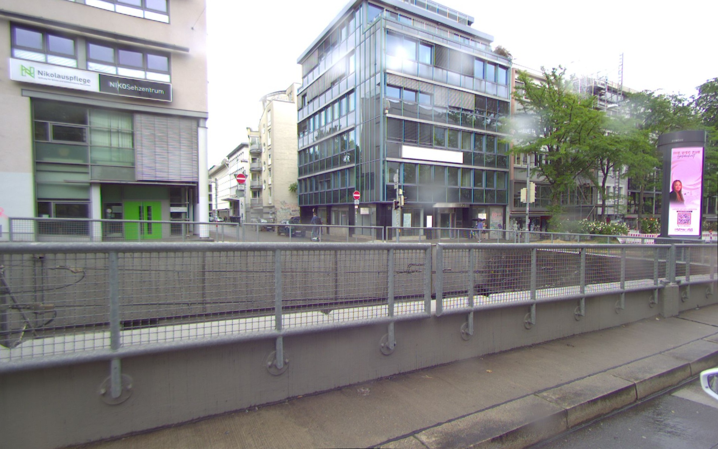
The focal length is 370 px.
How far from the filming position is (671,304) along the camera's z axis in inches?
236

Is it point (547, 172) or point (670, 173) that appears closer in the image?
point (670, 173)

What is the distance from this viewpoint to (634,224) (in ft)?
132

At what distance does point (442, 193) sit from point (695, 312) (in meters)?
25.0

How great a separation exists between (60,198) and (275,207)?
3536 centimetres

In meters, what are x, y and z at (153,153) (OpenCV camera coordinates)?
(-11.20, -3.82, 19.76)

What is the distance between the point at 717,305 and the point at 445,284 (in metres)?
8.43

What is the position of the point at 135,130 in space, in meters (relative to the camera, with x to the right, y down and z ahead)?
(-11.91, -4.89, 19.35)

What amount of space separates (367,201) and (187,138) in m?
12.1

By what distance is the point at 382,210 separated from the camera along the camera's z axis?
2826cm

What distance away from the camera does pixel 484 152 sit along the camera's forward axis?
109 ft

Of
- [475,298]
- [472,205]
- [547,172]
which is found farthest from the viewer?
[472,205]

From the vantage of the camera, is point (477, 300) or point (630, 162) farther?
point (630, 162)

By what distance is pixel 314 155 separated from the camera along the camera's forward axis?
4358cm

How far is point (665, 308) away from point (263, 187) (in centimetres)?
5552

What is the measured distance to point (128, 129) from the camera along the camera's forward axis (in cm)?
1941

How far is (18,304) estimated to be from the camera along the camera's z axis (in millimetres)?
8008

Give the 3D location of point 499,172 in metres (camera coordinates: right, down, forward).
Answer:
(13.14, -5.05, 35.28)

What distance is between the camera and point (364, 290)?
12.5 meters

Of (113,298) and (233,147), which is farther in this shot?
(233,147)

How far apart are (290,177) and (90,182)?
3604 cm

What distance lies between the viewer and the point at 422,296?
13.8 m

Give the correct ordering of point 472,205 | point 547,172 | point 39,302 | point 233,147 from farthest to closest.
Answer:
1. point 233,147
2. point 472,205
3. point 547,172
4. point 39,302
